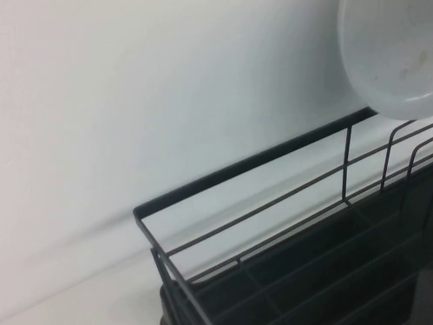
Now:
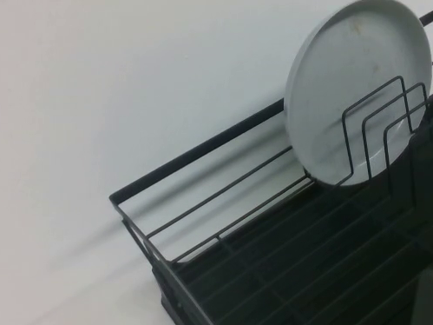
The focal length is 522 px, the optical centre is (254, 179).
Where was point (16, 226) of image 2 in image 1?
out of view
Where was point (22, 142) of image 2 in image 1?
[26, 119]
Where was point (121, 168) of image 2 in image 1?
[139, 161]
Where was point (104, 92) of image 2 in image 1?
[141, 70]
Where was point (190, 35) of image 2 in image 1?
[256, 16]
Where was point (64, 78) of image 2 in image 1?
[97, 46]
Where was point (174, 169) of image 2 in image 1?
[213, 183]
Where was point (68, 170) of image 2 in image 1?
[76, 158]
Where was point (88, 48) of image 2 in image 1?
[135, 13]
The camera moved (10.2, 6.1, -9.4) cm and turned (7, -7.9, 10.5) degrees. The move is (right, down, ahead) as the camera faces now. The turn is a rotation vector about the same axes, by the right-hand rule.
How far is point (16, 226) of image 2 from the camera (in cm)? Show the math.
In image 1: out of view, so can't triangulate
Depth by eye ≈ 49.5 cm
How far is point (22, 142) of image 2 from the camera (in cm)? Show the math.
In image 1: (26, 119)
Lens distortion: small
Corrected for the turn = (26, 119) rotated by (-7, 7.9, -10.5) degrees = (106, 218)
Parallax in x = 106 - 22 = 84 px
Pixels from centre = 106 - 254 = -148 px
Depth = (focal length · move right - pixels from centre · move ahead) / parallax = (522 · 10.2 - (-148) · (-9.4)) / 84 = (5324.4 - 1391.2) / 84 = 3933.2 / 84 = 46.8 cm
